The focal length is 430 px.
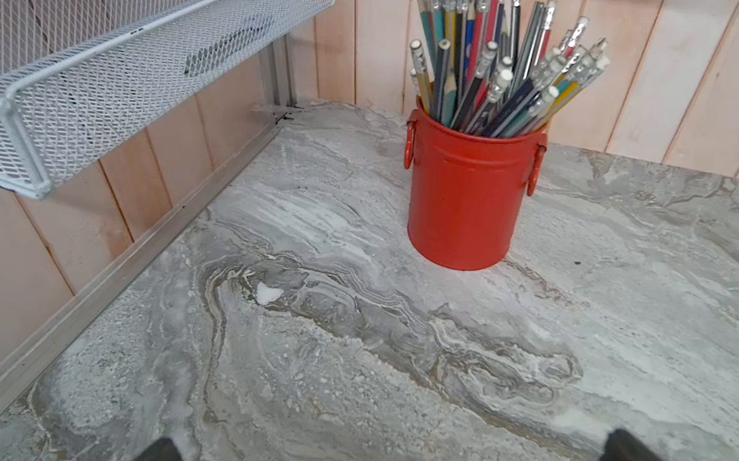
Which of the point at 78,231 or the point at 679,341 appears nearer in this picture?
the point at 679,341

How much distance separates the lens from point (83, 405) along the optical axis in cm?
26.5

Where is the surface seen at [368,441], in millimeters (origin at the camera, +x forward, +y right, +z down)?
(250, 0, 113)

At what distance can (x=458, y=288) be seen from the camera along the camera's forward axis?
330 mm

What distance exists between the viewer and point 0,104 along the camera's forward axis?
0.544ft

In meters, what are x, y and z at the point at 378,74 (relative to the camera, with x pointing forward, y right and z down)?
(0.543, 0.012, -0.189)

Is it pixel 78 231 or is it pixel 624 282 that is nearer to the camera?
pixel 624 282

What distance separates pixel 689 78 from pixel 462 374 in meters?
0.40

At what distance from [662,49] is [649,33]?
2.2 centimetres

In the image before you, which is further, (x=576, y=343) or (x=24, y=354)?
(x=24, y=354)

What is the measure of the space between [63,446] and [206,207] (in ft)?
0.66

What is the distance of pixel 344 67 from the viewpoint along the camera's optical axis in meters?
0.55

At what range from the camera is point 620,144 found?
0.49 metres

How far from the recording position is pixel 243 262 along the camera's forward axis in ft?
1.15

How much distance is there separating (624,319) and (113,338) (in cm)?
36.2

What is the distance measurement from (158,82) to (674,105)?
0.50 meters

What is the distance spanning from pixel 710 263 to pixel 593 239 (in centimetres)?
9.6

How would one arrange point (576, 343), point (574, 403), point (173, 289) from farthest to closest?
point (173, 289) → point (576, 343) → point (574, 403)

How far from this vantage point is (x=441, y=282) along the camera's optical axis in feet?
1.09

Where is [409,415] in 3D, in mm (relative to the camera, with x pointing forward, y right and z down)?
(260, 25, 104)

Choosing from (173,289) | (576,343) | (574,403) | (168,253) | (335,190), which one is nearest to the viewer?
(574,403)

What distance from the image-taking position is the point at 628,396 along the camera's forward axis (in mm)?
267

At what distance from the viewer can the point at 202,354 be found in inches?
11.40
